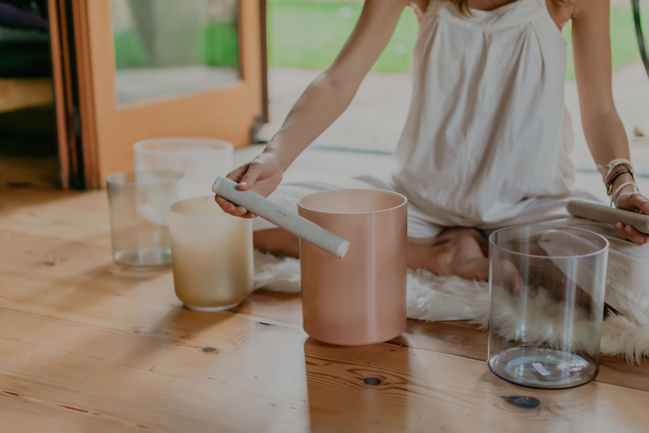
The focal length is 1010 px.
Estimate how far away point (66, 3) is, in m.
2.703
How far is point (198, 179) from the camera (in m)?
2.422
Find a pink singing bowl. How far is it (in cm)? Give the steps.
Pixel: (362, 270)
Edge pixels: (352, 345), (359, 189)
Apparent size = sqrt((359 - 352)**2 + (345 - 189)**2) = 156 px
Real size ~ 26.3 cm
Distance from the camera = focal length * real size / apparent size = 1010 * 26.3 / 156 = 170.3 cm
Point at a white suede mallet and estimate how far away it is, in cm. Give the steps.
Pixel: (281, 217)
Edge pixels: (214, 182), (346, 251)
Apparent size = sqrt((346 - 214)**2 + (251 - 182)**2) = 149 px
Real size ~ 23.5 cm
Distance from the camera = focal length * real size / apparent size = 1010 * 23.5 / 149 = 159.3 cm
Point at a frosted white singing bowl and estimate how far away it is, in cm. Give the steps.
Pixel: (210, 255)
Edge pixels: (196, 198), (223, 308)
Apparent size = sqrt((223 - 196)**2 + (308 - 198)**2) = 113 px
Real size ~ 21.2 cm
Distance from the camera = focal length * real size / apparent size = 1010 * 21.2 / 113 = 189.5 cm
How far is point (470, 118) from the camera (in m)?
2.025
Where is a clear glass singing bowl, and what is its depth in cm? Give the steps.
Pixel: (546, 304)
Edge pixels: (542, 387), (549, 225)
Apparent size = sqrt((549 - 542)**2 + (387 - 225)**2) = 162 px
Real size ~ 26.1 cm
Distance from the camera = focal length * real size / apparent size = 1010 * 26.1 / 162 = 162.7 cm
